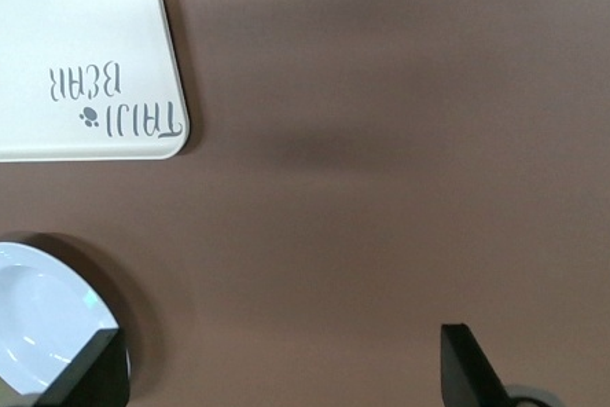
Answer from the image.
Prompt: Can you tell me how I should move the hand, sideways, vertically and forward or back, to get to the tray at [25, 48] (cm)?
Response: 25.1 centimetres to the left, 10.4 centimetres up and 32.7 centimetres forward from the fingertips.

